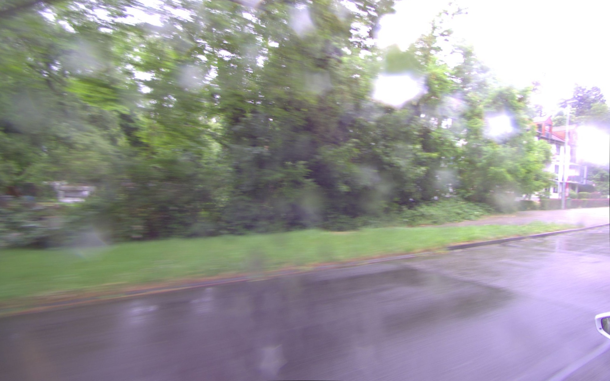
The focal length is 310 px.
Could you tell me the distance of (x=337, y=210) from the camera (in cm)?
1544

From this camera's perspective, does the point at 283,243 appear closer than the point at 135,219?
Yes

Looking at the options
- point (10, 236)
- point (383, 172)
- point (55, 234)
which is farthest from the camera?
point (383, 172)

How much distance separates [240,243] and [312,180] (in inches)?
306

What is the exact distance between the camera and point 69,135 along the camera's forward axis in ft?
76.9

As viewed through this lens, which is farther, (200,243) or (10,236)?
(10,236)

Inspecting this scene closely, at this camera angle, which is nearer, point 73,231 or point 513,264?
point 513,264

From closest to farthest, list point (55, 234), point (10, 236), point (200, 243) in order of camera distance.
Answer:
point (200, 243)
point (10, 236)
point (55, 234)

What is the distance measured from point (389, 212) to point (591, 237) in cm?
732

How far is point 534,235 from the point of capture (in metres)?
10.8

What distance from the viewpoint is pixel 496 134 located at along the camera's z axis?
18.6 m

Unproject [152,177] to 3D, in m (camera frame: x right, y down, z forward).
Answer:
(-6.40, -0.61, 12.87)

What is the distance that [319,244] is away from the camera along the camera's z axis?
6.90 metres

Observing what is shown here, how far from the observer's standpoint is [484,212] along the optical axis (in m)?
18.2

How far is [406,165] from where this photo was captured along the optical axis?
1412 centimetres

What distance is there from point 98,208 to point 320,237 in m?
8.91

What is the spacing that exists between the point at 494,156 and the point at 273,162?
1243 centimetres

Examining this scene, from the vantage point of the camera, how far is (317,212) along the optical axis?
555 inches

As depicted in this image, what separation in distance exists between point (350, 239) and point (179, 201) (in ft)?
25.9

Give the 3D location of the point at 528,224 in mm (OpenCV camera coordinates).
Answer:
(8114, 1121, 11473)

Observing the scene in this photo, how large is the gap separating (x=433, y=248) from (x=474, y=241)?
197 cm

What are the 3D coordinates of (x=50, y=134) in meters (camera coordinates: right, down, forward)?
(-18.32, -3.98, 22.32)

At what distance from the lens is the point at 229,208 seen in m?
13.3
